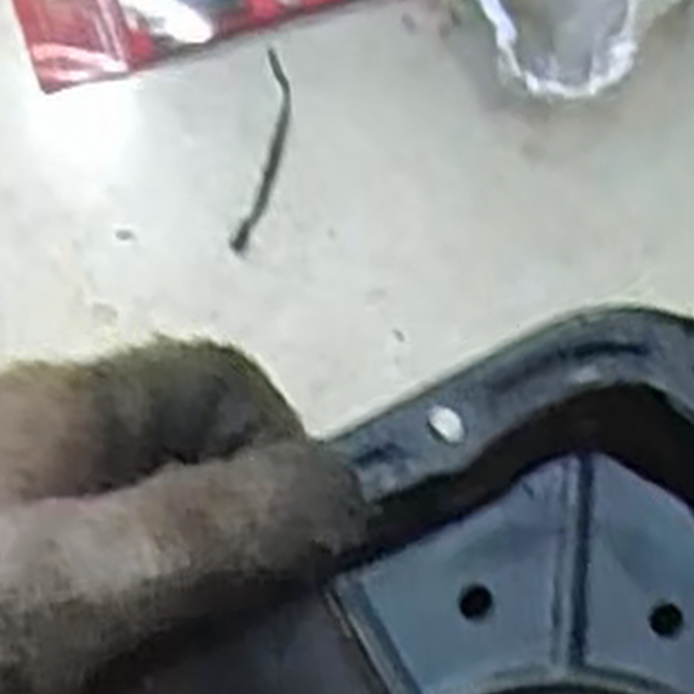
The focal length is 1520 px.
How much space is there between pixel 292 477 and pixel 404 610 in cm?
7.0

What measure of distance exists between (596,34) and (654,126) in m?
0.05

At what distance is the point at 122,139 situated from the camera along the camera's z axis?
635 mm

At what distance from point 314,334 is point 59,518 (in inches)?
12.95

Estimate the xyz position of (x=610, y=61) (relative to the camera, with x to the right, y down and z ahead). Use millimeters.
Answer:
(105, -113, 609)

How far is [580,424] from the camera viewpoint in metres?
0.35

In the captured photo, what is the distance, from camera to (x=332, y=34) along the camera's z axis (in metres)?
0.66

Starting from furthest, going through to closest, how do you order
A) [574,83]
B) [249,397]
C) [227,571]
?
1. [574,83]
2. [249,397]
3. [227,571]

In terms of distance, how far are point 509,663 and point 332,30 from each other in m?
0.37

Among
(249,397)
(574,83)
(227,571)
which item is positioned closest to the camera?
(227,571)

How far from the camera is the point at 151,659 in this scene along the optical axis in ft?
1.11

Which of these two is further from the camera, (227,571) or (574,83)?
(574,83)

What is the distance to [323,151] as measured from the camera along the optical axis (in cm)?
62.9

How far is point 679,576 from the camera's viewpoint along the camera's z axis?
0.35 m

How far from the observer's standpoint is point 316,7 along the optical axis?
66.3 centimetres

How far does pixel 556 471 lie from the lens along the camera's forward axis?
35.4 cm

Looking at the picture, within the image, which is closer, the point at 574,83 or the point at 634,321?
the point at 634,321

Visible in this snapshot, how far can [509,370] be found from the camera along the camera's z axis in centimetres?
33.3

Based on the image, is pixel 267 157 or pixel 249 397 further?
pixel 267 157

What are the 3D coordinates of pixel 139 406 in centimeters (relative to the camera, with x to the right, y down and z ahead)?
(-4.2, 1.2, 31.7)

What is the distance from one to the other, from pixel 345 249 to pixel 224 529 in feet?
1.03

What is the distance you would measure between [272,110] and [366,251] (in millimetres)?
87

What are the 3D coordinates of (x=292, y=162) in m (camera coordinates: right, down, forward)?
(-0.021, -0.073, 0.619)
